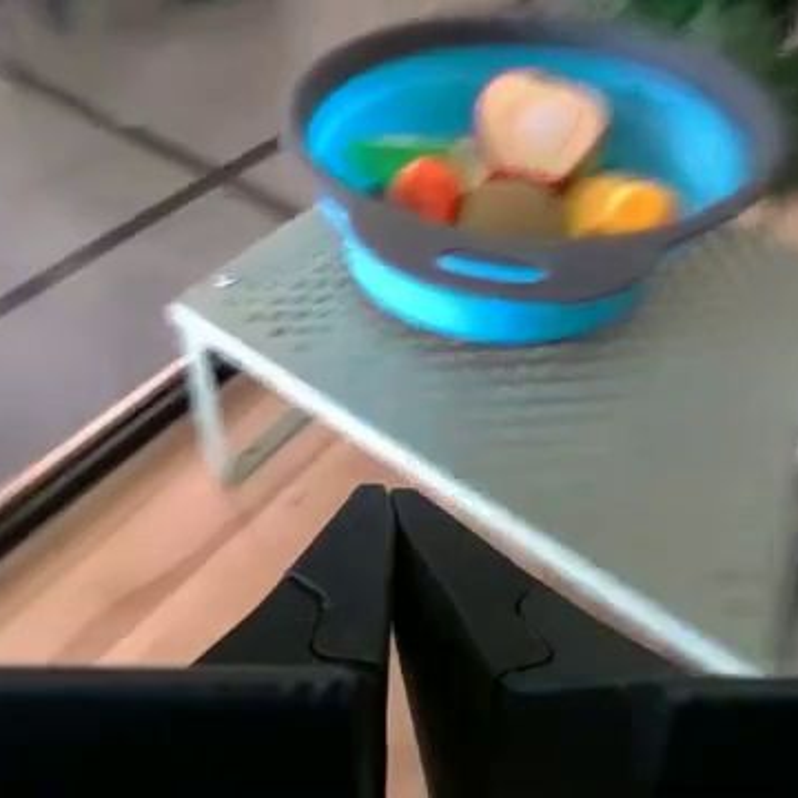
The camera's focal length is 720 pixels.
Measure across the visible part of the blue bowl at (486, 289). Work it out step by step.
Actual span ~ 16.2 cm
Edges: (320, 180), (772, 180)
Span in the image = 772 - 320 = 452 px
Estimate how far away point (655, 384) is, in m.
0.296
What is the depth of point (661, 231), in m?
0.232
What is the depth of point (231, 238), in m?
2.049
